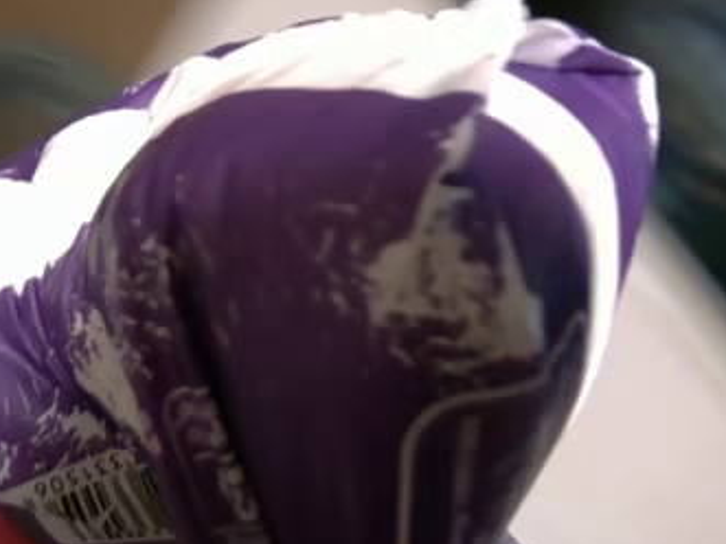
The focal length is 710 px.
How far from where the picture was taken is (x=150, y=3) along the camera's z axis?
0.663 metres

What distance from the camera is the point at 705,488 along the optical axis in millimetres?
566

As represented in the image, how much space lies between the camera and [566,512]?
0.632 meters

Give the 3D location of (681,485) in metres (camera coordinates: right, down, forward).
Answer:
(0.253, 0.171, 0.575)

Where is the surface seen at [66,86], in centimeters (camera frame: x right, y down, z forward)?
(-17.6, -11.0, 41.7)

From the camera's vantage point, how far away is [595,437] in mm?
600

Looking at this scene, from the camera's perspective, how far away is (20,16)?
0.565 metres

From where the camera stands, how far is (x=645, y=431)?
578 millimetres

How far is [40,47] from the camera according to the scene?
40.7cm

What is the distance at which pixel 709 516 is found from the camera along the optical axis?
22.42 inches

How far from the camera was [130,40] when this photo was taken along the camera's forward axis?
2.250 feet

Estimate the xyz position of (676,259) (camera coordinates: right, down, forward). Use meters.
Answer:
(0.248, -0.009, 0.580)
